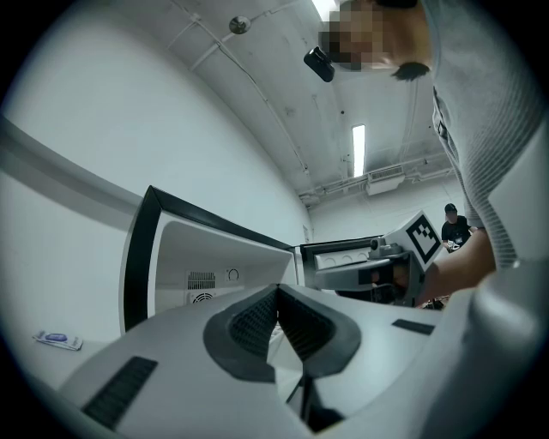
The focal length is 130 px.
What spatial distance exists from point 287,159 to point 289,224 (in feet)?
4.084

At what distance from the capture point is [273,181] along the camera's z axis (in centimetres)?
208.3

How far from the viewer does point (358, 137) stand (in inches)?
59.62

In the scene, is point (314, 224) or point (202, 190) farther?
point (314, 224)

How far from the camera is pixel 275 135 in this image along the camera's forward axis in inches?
74.07

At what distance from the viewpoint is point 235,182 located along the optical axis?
123.4 centimetres

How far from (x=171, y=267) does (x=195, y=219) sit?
218 millimetres

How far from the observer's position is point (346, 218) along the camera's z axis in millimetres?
3269

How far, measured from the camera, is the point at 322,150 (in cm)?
230.3

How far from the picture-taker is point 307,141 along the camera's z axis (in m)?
2.125

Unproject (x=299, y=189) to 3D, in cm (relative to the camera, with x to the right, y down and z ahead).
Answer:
(64.9, -74.8, 320.2)

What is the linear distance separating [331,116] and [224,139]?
1.759 metres

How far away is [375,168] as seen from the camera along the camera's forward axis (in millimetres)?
2708

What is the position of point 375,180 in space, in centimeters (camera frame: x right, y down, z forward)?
(233.3, -89.9, 248.1)

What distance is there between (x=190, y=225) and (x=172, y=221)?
0.072 ft

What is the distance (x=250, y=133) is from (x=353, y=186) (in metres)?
2.936

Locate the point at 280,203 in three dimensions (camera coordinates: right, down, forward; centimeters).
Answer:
(11.1, -26.1, 213.2)

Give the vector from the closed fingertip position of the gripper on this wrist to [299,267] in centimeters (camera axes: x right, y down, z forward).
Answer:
(7.6, 10.5, 29.8)

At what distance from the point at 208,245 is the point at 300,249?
29.1cm

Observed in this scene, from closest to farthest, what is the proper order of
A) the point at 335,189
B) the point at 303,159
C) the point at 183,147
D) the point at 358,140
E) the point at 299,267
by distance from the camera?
the point at 299,267 → the point at 183,147 → the point at 358,140 → the point at 303,159 → the point at 335,189

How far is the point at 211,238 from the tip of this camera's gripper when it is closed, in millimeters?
131

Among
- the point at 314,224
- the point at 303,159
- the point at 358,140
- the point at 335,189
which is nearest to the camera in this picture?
the point at 358,140

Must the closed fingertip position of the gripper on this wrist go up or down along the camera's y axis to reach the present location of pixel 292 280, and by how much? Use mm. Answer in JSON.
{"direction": "down", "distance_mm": 145}

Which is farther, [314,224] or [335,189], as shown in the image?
[314,224]

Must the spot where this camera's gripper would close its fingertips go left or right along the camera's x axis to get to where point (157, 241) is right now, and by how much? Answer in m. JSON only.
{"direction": "left", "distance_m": 0.124}

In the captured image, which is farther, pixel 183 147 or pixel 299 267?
pixel 183 147

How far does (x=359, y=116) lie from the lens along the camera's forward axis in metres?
1.636
